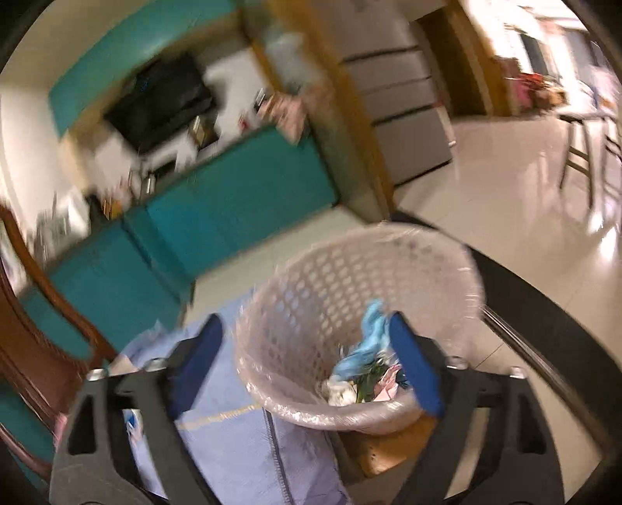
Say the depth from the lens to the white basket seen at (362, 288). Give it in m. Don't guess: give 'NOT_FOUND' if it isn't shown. 0.38m.
